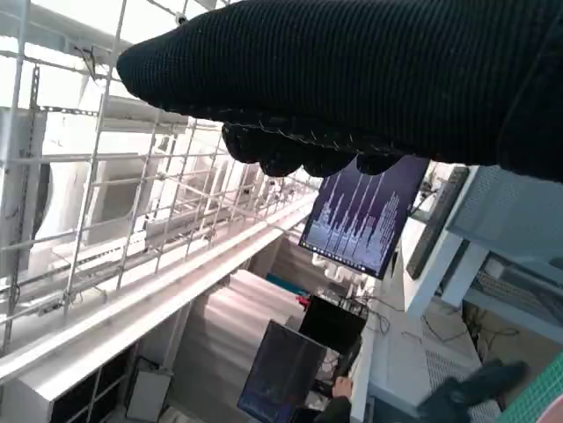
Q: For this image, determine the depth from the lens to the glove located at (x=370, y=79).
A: 2.3 inches.
